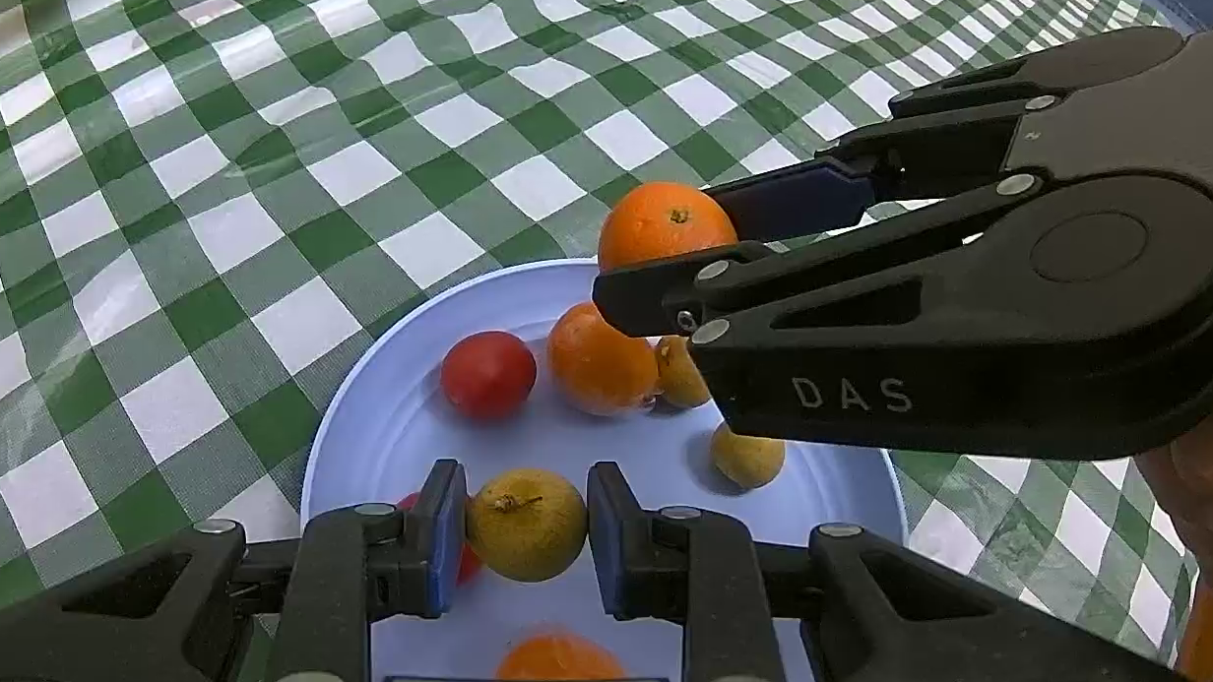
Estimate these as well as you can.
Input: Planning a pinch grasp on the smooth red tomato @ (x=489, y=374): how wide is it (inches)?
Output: Looks like 1.4 inches.
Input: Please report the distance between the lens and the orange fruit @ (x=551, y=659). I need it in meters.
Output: Maybe 0.184 meters.
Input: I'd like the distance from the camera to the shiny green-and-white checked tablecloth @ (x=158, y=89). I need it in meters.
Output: Roughly 0.341 meters from the viewpoint.
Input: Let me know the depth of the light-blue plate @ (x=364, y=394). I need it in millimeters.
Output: That's 239 millimeters.
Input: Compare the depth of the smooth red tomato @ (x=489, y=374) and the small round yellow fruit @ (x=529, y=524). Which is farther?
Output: Farther: the smooth red tomato
